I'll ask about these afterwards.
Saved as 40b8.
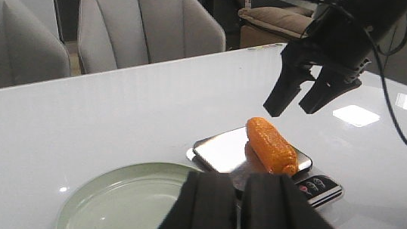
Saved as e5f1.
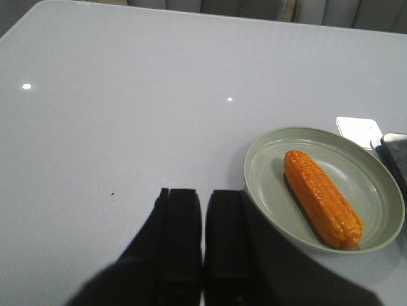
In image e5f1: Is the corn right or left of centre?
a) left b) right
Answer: b)
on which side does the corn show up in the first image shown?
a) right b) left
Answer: a)
